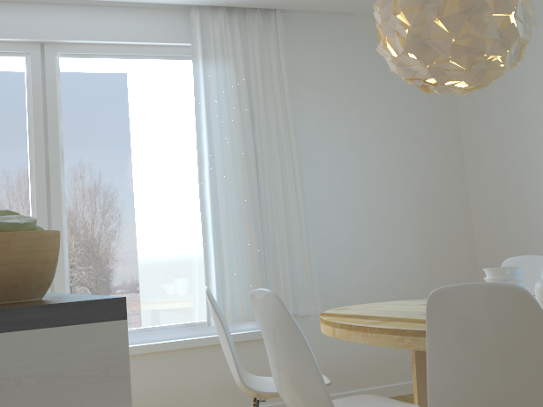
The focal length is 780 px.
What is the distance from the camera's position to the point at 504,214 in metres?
5.56

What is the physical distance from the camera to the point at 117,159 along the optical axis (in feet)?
16.4

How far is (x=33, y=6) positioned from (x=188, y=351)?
2370 millimetres

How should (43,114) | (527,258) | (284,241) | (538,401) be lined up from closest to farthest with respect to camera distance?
(538,401) < (527,258) < (43,114) < (284,241)

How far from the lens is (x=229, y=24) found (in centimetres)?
523

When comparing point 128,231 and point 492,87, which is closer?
point 128,231

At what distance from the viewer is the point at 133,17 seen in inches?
198

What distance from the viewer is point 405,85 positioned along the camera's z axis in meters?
5.79

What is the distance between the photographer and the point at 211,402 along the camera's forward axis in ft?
16.4

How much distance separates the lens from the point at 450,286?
1901 mm

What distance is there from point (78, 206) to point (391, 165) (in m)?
2.25

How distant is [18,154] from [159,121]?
0.93m

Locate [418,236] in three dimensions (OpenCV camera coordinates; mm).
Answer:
(1057, 234, 5699)

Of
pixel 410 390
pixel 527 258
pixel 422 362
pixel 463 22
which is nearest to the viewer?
pixel 463 22

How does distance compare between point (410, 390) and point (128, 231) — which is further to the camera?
point (410, 390)

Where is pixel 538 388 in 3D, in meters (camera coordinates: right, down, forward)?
(0.61, 0.42, 1.84)

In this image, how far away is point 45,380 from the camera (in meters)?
1.34

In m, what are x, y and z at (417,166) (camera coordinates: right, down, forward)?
(1.07, -0.28, 5.76)

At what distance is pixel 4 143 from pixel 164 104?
1.05 meters

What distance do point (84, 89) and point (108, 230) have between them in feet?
3.01

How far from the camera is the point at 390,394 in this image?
5471mm

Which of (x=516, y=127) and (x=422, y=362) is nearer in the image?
(x=422, y=362)

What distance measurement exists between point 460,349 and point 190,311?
333 cm
